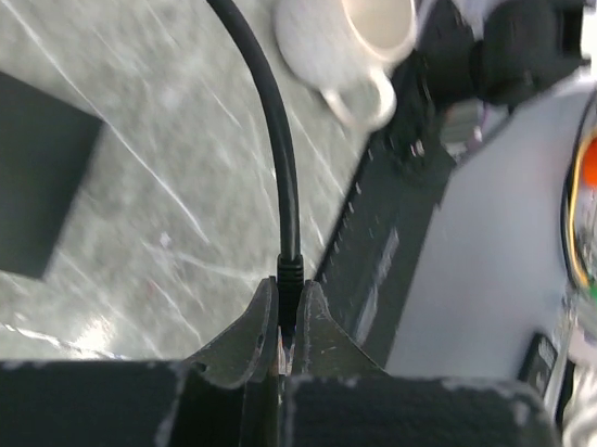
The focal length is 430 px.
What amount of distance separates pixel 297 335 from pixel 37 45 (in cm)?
26.0

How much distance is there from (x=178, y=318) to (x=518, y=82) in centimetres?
33.3

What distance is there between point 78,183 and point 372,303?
285 millimetres

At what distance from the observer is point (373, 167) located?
1.377 feet

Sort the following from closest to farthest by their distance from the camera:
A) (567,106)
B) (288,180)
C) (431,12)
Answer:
(288,180) < (431,12) < (567,106)

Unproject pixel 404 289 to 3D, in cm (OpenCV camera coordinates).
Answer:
(11.3, 7.0, 44.9)

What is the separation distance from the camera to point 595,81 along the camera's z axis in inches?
13.85

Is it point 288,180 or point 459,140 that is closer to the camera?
point 288,180

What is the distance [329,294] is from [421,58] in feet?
0.865

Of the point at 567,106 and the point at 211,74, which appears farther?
the point at 567,106

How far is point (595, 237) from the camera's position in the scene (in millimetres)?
720

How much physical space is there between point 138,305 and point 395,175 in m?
0.277

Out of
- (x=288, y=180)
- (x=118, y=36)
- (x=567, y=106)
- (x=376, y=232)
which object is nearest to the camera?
(x=288, y=180)

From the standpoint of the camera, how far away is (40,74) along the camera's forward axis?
259 mm

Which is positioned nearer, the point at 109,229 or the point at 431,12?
the point at 109,229

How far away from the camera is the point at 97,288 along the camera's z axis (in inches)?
10.93

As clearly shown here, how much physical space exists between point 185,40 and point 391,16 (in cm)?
15.9

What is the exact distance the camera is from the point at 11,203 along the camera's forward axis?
0.230 metres

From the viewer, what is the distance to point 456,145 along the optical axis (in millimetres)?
497

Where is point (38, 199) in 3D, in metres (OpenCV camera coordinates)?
(-0.143, -0.013, 0.237)

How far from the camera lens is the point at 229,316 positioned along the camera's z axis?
334mm

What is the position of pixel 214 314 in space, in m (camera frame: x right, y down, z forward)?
(-0.064, 0.070, 0.326)

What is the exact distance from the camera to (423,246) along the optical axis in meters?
0.469
